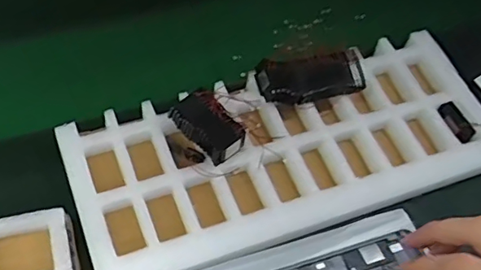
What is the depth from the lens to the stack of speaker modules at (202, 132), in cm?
45.0
